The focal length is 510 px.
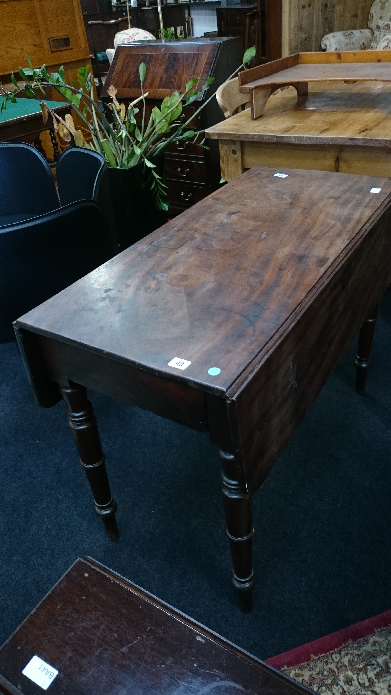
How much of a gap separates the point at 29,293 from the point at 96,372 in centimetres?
61

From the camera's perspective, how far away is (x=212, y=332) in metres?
0.83

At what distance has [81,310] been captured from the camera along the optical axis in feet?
3.04

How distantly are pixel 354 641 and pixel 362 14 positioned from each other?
15.8 ft

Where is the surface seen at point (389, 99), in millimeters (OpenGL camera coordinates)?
(669, 856, -1770)

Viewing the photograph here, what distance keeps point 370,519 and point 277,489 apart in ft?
0.84

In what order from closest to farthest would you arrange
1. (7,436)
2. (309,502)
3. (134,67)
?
(309,502) → (7,436) → (134,67)

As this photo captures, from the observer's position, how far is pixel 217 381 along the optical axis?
728mm

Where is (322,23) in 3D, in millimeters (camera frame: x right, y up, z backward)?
(1014, 2584, -4094)

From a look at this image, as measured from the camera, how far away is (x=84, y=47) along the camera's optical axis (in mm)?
4484

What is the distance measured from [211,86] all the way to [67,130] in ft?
3.27

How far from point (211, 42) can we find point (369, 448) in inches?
83.4

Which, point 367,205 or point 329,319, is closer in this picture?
point 329,319

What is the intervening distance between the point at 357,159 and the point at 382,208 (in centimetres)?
42

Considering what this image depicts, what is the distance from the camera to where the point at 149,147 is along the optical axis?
1929 millimetres

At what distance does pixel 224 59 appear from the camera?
8.48 ft

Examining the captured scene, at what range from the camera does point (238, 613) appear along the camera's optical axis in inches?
46.4

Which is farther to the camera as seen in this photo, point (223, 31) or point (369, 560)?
point (223, 31)

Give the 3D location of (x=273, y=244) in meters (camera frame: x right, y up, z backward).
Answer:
(0.16, 0.21, -1.07)

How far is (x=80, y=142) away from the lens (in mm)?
1971

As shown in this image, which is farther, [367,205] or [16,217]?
[16,217]

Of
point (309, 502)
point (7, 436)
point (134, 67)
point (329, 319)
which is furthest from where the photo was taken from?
point (134, 67)

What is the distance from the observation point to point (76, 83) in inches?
166
